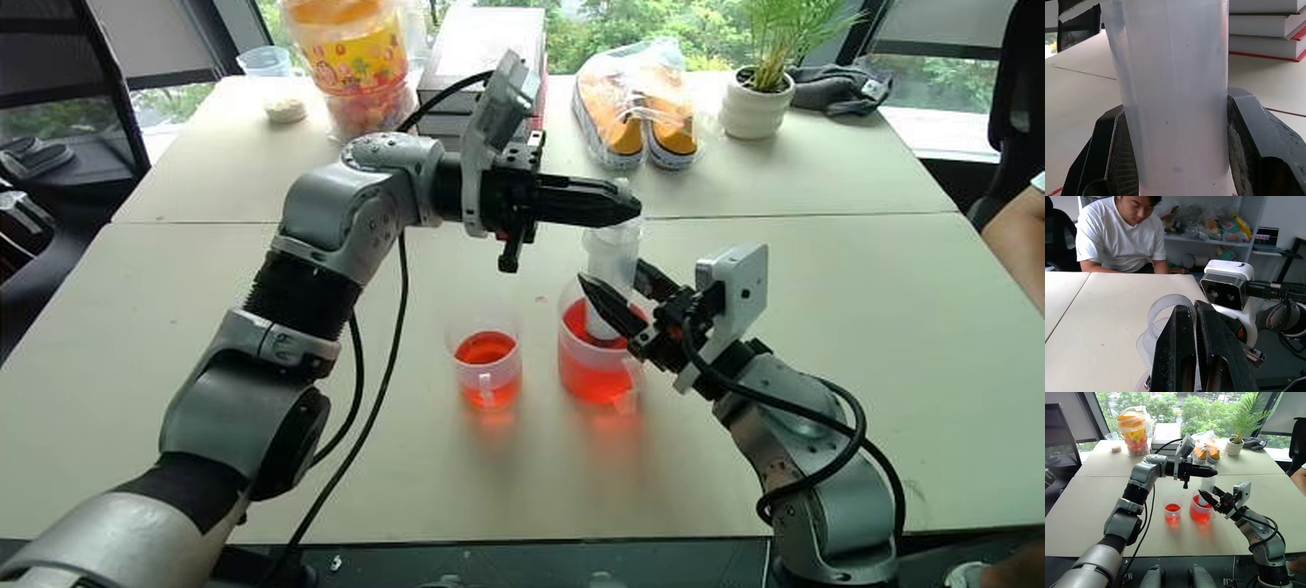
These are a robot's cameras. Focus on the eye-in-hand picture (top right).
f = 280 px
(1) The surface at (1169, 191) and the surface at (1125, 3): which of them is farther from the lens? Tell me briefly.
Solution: The surface at (1169, 191) is the farther one.
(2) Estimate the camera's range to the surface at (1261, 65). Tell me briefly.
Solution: Somewhere near 408 millimetres.
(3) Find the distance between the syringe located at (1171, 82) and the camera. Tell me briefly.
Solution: It's 76 millimetres away.
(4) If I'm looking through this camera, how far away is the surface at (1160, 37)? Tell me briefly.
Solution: 72 millimetres.
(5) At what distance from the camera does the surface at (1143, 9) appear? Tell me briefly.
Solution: I'd say 68 millimetres.
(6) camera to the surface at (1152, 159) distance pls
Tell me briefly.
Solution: It's about 86 millimetres away.
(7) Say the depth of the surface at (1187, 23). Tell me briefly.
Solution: About 71 millimetres.
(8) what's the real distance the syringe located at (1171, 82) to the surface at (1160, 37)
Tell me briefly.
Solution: That's roughly 13 millimetres.
